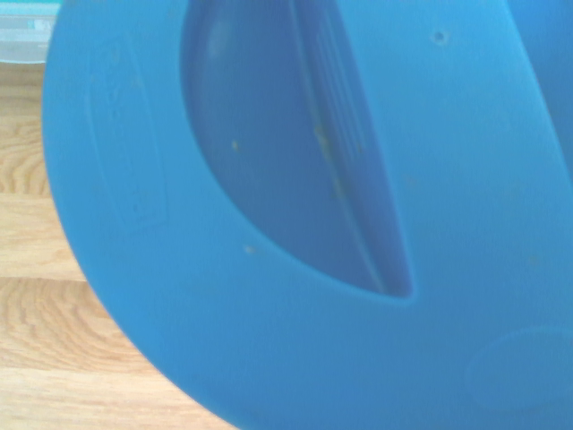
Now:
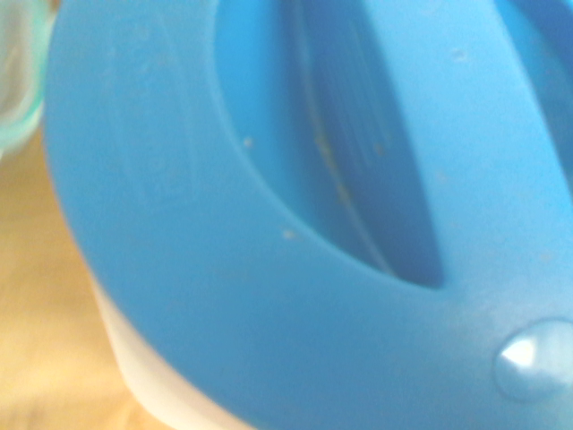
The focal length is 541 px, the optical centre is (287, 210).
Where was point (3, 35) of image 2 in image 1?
out of view
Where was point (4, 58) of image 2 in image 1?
out of view
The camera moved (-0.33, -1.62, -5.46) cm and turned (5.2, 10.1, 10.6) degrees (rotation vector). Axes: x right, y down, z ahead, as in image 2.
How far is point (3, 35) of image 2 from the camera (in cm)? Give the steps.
Match in image 1: out of view, so can't triangulate
Estimated depth: about 35.6 cm
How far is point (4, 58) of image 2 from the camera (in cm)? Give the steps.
Match in image 1: out of view, so can't triangulate
Estimated depth: about 35.1 cm
